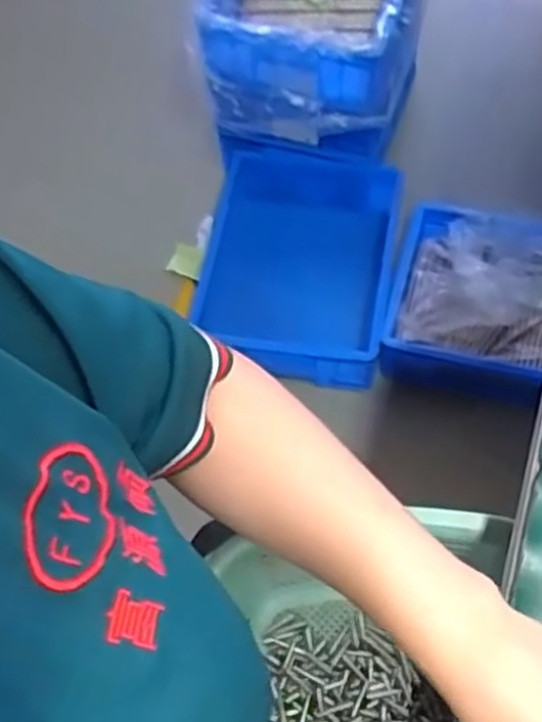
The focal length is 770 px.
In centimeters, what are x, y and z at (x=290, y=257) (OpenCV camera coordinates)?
(4.6, -18.4, 152.2)

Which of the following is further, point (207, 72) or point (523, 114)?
point (523, 114)

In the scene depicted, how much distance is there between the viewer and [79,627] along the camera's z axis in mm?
228

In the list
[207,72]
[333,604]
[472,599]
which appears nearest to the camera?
[472,599]

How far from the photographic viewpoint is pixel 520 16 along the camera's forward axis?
1.639m

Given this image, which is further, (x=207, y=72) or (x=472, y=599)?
(x=207, y=72)

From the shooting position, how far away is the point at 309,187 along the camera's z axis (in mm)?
1421

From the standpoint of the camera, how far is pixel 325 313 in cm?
155.5

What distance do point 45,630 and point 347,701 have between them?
0.979 feet

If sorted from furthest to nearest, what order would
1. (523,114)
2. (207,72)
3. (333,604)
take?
(523,114) > (207,72) > (333,604)

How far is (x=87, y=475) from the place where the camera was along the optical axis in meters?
0.255

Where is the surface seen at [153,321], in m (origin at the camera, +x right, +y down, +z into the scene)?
(-0.051, -0.015, 0.367)

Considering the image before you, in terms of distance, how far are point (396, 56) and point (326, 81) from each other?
0.122 meters

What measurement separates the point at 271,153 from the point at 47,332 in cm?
113.6

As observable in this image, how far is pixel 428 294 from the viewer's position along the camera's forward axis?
48.54 inches

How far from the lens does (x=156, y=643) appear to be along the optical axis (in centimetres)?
24.1

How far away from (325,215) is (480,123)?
547mm

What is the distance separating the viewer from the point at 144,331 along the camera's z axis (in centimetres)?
35.6

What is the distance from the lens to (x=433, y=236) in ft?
4.250

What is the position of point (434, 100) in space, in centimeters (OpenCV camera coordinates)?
(37.6, -56.6, 182.7)

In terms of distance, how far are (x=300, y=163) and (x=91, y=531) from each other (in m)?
1.200

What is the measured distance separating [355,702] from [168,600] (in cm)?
26.3

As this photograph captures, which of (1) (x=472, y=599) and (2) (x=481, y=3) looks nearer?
(1) (x=472, y=599)
